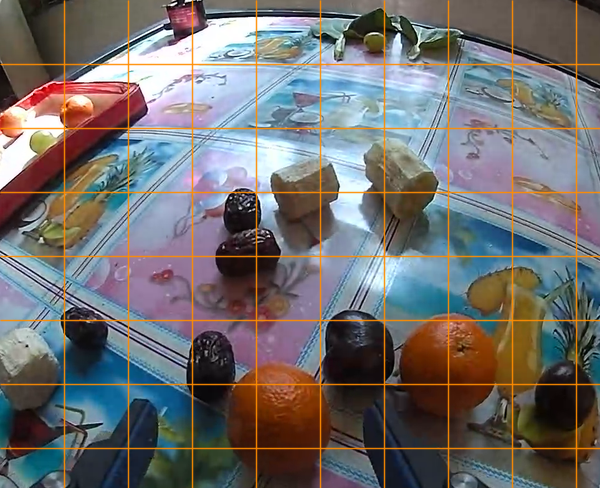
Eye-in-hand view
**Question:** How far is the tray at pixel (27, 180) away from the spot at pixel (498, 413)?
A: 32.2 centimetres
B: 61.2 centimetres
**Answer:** A

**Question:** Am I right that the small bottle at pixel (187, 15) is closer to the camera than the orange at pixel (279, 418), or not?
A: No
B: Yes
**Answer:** A

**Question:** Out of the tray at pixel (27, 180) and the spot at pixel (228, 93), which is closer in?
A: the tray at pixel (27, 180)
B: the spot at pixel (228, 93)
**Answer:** A

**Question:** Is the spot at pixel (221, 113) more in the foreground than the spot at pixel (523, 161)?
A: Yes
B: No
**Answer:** B

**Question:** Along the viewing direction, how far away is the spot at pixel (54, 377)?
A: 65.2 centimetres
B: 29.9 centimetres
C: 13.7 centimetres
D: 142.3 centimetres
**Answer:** C

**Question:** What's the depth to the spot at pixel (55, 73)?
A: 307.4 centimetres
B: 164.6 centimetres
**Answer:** B

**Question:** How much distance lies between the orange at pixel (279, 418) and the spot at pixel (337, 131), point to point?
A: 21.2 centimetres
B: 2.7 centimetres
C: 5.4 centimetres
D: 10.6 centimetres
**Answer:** A

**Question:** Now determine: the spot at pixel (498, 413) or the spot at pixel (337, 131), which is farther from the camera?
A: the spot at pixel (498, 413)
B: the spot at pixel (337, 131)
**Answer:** B

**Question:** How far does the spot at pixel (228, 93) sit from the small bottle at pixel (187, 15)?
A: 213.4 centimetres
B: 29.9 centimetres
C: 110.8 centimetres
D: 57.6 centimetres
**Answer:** B

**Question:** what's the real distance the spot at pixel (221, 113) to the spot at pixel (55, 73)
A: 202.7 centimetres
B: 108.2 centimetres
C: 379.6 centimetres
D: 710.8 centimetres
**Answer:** A

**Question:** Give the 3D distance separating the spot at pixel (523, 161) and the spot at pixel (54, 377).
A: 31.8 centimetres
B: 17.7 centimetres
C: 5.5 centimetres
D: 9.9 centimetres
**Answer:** A

